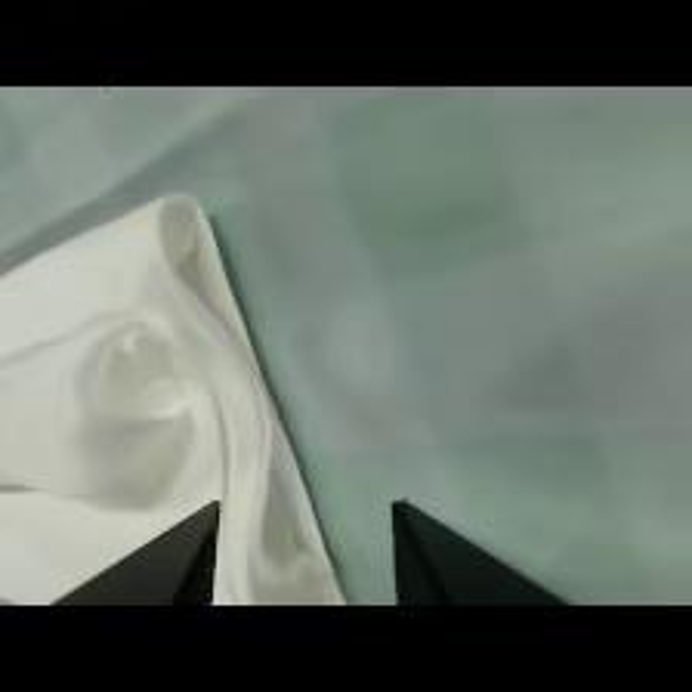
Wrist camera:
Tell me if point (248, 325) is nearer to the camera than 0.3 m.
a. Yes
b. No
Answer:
a
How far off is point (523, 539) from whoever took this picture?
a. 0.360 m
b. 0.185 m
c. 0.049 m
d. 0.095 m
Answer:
b
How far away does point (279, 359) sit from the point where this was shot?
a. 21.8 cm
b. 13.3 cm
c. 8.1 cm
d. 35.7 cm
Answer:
a
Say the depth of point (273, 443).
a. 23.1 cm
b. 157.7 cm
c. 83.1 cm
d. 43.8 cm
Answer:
a
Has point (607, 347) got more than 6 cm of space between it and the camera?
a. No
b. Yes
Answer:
b
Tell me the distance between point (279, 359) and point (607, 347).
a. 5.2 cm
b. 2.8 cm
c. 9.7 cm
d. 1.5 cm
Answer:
c
